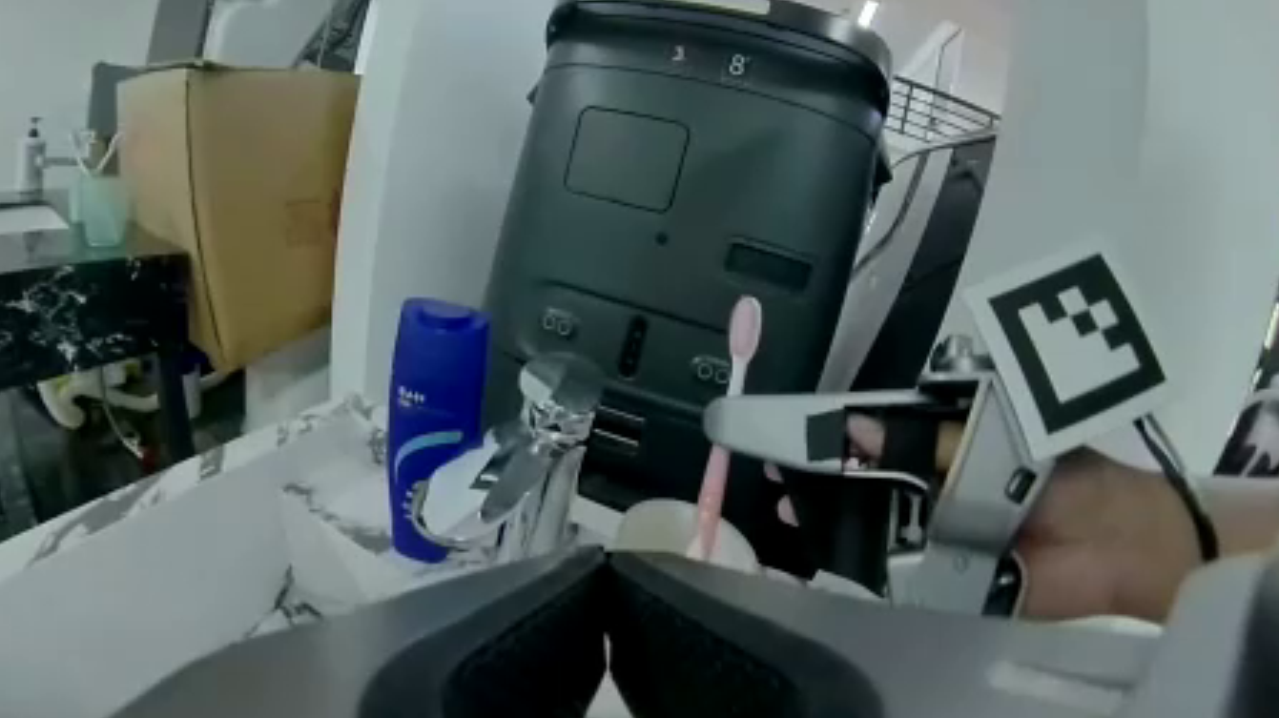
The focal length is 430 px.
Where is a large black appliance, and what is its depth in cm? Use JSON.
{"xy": [685, 221], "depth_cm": 55.0}
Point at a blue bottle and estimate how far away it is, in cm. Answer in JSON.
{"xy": [436, 421], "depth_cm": 23.8}
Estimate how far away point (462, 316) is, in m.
0.235
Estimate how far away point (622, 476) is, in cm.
65.8
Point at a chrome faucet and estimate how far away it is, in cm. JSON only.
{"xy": [533, 453], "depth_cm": 20.9}
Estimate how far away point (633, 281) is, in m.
0.585
